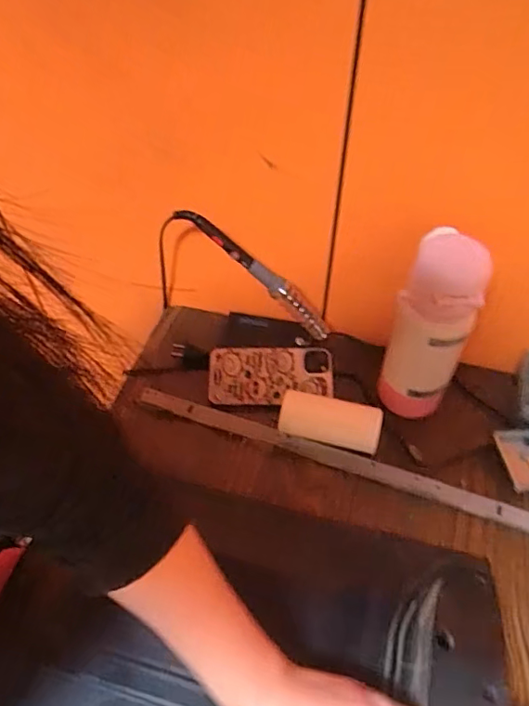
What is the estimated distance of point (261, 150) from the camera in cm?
54.1

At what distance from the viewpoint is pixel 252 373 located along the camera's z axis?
641mm

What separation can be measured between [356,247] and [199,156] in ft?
0.68

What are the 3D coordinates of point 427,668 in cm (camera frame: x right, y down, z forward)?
(12.9, 24.9, 42.2)

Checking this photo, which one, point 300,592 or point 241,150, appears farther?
point 241,150

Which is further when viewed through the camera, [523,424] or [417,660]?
[523,424]

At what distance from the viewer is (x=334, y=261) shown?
646mm

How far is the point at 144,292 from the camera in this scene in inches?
29.18

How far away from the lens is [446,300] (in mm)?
466

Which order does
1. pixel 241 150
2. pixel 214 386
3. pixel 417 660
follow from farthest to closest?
pixel 214 386, pixel 241 150, pixel 417 660

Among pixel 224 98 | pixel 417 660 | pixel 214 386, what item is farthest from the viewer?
pixel 214 386

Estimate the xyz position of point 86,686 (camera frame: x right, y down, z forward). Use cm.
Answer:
(-14.1, 26.4, 42.3)

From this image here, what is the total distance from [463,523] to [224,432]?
0.881 ft

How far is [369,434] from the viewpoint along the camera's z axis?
1.890ft

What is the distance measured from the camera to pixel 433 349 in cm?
51.4

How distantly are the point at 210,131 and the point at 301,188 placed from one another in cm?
11.2

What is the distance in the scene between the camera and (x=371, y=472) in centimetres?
57.1

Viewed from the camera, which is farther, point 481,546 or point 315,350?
point 315,350

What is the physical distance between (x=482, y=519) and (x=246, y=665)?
0.30 metres

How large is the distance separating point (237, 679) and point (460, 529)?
0.934ft

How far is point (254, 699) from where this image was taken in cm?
35.7

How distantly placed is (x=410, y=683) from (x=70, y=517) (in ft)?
0.96

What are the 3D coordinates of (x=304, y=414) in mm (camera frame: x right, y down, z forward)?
(44, 68, 588)
